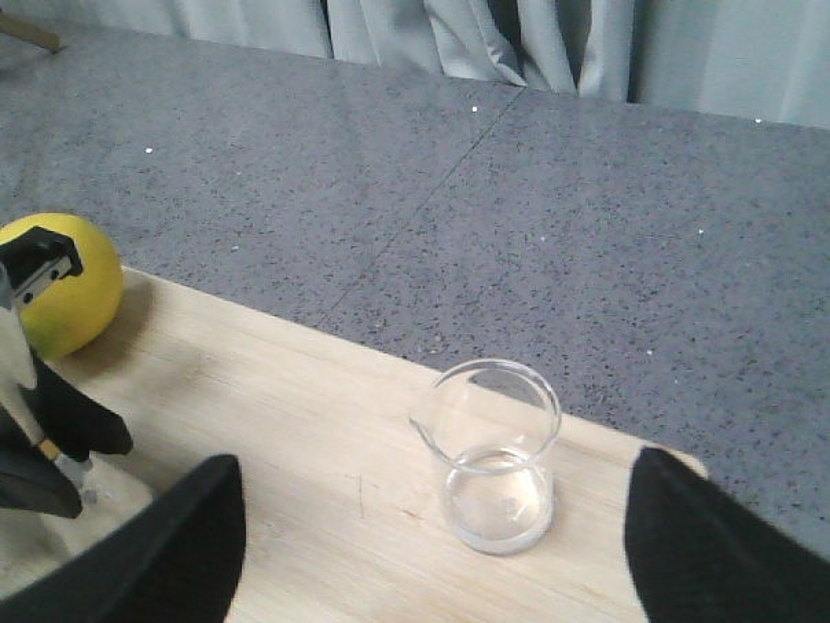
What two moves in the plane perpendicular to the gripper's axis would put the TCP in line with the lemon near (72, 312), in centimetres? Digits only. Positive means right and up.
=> (-17.8, -4.3)
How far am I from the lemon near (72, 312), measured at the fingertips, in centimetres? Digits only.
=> 28.1
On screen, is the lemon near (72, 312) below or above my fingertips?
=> above
